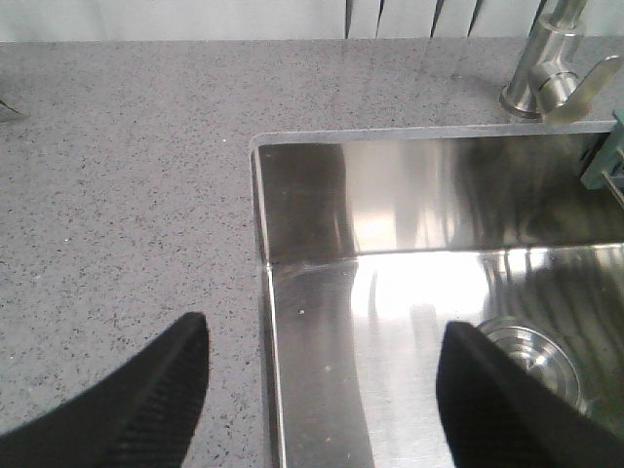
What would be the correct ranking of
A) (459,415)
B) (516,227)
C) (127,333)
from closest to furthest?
(459,415) → (127,333) → (516,227)

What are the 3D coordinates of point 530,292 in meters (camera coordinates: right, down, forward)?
(0.279, 0.097, 0.581)

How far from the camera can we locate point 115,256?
0.354 metres

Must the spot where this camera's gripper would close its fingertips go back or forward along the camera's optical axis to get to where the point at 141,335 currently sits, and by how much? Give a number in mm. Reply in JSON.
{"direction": "forward", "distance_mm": 195}

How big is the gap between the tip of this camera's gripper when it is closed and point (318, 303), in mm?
441

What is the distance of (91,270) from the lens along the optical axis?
34.5 cm

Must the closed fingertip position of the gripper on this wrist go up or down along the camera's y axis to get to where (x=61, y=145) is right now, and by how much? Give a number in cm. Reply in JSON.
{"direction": "up", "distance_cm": 8.8}

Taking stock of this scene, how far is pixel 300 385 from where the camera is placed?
1.615 ft

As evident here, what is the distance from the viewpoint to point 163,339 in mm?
98

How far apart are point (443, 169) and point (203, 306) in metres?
0.300

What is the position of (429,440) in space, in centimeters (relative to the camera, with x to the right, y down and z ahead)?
(12.6, 22.1, 46.6)

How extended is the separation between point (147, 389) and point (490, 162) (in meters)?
0.489

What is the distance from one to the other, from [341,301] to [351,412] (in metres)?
0.123

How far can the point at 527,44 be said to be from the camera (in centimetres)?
46.0

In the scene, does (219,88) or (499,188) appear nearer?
(219,88)

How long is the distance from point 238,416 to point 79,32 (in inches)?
17.70

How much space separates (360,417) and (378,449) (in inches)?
1.28

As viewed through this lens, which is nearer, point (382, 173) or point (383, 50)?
point (382, 173)

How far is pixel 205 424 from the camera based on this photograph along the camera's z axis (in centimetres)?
28.3

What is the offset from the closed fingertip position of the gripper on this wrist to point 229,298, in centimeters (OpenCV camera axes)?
(-4.8, 3.1, 21.7)

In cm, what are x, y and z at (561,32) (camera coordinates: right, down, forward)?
(23.4, -15.9, 43.1)

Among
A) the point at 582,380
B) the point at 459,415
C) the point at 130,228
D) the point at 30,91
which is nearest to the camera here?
the point at 459,415

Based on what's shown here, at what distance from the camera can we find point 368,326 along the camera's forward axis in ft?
1.772

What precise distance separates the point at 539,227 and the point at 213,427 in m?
0.477

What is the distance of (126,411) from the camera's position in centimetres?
7.3

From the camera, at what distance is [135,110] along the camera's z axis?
46.4 centimetres

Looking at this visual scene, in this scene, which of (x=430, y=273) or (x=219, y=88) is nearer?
(x=219, y=88)
